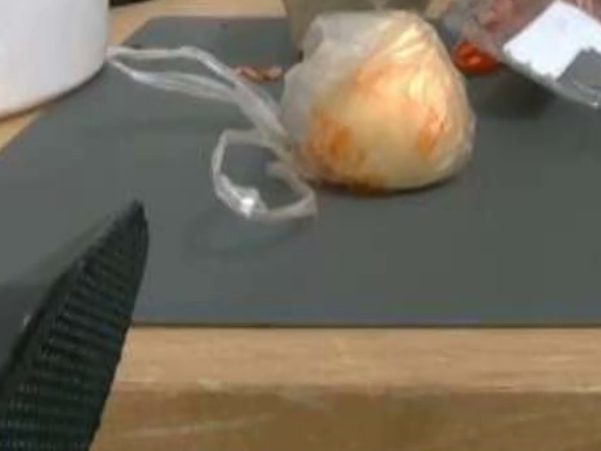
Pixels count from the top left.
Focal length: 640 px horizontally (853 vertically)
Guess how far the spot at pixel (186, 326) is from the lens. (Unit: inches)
8.5 in

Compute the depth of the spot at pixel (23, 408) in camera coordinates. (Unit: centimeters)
8.3 cm

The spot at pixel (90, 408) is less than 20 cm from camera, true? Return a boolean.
true

